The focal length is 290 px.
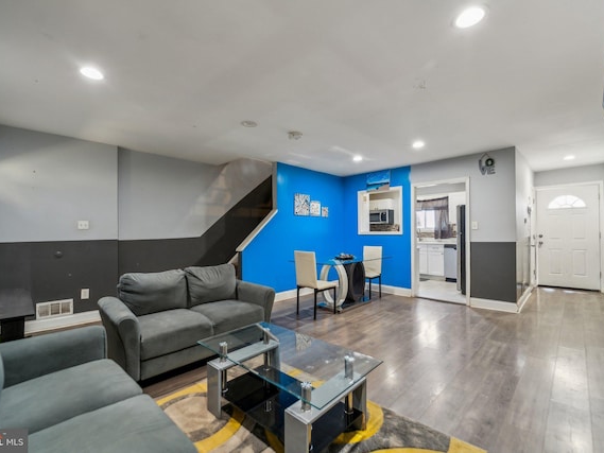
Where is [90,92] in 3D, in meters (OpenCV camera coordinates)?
(-1.88, -1.19, 2.52)

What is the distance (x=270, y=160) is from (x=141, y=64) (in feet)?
9.99

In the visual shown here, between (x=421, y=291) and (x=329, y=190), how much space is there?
2764 millimetres

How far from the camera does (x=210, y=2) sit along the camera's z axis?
61.9 inches

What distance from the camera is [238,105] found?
9.38 ft

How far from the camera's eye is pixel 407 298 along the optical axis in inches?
209

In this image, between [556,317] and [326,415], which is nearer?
[326,415]

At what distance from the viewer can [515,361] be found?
2.77 m

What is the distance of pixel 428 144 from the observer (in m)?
4.21

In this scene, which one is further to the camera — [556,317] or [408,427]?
[556,317]

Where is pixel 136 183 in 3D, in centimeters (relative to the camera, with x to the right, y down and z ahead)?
(-259, -68, 444)

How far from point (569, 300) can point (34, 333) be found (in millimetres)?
7938

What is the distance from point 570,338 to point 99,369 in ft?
14.8

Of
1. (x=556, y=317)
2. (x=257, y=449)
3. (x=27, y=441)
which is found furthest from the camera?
(x=556, y=317)

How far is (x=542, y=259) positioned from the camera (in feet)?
20.7

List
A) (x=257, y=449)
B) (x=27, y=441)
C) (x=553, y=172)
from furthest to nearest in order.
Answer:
(x=553, y=172), (x=257, y=449), (x=27, y=441)

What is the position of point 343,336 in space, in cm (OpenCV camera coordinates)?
(47, 127, 335)

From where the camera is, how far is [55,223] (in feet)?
11.9

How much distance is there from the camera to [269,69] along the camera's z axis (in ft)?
7.28

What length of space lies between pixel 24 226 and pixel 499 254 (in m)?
6.51

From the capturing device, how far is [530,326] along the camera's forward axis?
3.76 m

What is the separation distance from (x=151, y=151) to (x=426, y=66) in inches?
157
